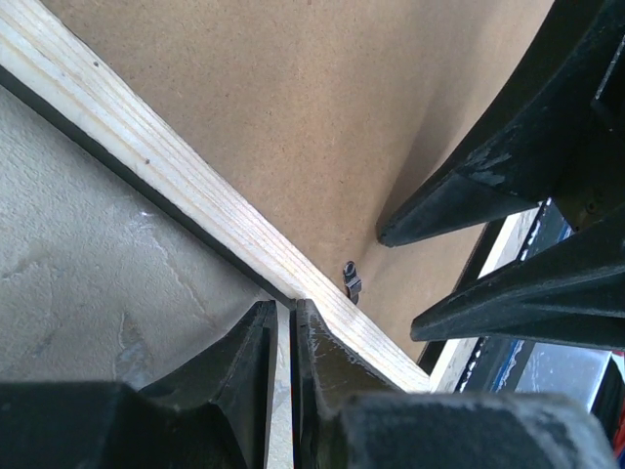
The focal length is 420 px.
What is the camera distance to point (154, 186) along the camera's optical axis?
0.11 m

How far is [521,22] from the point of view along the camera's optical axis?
247 millimetres

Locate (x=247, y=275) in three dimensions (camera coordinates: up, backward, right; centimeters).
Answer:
(-1.4, -14.9, -2.3)

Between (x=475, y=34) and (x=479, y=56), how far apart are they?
12mm

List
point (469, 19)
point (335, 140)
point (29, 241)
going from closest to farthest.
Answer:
point (29, 241), point (335, 140), point (469, 19)

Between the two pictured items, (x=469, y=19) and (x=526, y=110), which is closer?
(x=526, y=110)

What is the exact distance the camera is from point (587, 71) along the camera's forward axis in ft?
0.43

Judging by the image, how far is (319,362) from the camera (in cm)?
8.8

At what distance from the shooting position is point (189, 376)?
7.9 cm

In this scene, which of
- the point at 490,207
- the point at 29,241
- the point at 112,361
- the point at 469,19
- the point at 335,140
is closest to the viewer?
the point at 29,241

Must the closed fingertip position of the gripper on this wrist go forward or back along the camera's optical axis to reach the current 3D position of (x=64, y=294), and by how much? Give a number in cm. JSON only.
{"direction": "back", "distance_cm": 3.6}

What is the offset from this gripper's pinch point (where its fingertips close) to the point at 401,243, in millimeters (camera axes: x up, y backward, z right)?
(22, -39, 49)

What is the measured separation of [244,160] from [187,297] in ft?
0.16

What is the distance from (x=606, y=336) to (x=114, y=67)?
0.18 meters

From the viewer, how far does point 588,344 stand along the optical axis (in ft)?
0.49

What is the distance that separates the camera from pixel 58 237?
0.354ft

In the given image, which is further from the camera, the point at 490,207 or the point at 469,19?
the point at 469,19

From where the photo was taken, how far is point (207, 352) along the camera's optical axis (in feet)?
0.31

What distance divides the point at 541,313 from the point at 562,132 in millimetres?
65

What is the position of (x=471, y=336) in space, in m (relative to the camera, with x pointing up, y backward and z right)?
(-0.039, -0.158, 0.060)

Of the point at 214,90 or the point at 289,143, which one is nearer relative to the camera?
the point at 214,90

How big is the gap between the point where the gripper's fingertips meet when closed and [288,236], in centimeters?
2.6

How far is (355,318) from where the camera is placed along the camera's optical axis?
6.82 inches

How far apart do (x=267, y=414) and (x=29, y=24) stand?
110 mm

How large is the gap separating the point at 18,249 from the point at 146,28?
0.06m

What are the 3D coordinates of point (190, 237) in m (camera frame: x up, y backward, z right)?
(-0.001, -0.135, -0.039)

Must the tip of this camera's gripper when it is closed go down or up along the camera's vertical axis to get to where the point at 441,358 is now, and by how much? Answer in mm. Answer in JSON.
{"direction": "down", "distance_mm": 44}
